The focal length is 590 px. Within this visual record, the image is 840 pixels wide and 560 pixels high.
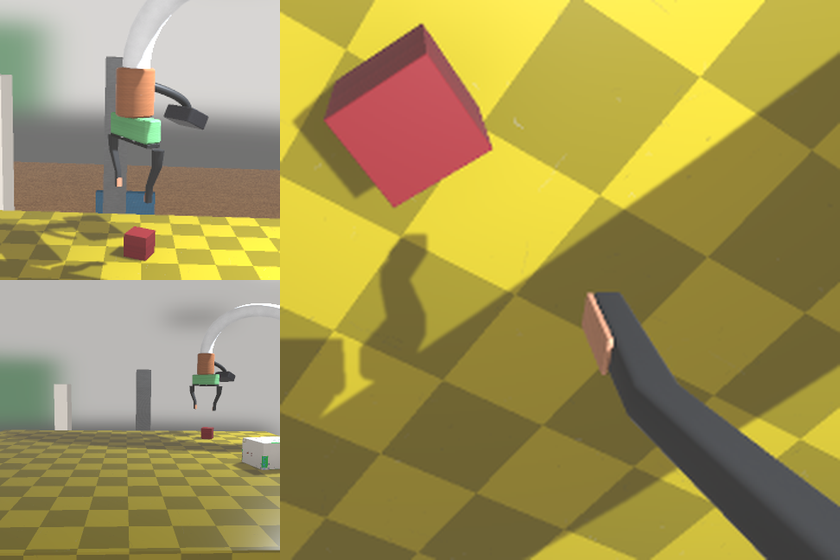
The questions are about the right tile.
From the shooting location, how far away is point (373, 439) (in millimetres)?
303

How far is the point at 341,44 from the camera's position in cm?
18.3

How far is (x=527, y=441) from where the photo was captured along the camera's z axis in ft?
1.063

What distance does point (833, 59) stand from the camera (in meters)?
0.233
